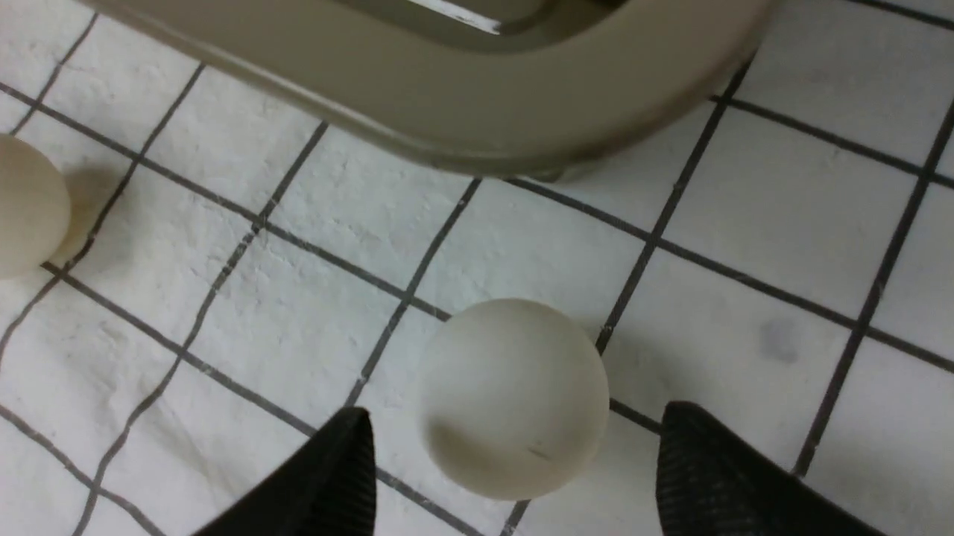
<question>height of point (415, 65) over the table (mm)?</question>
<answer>87 millimetres.</answer>
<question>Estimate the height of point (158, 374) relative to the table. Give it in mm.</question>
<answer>0 millimetres.</answer>
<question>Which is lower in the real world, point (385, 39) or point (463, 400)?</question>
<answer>Point (463, 400).</answer>
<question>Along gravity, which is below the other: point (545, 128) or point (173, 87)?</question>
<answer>Point (173, 87).</answer>
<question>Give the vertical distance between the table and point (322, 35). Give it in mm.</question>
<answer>87 millimetres.</answer>
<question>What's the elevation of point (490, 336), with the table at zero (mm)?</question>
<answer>33 millimetres.</answer>
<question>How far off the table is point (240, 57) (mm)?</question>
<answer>88 millimetres.</answer>
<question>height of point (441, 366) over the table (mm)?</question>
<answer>31 millimetres.</answer>
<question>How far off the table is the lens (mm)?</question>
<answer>156 millimetres.</answer>
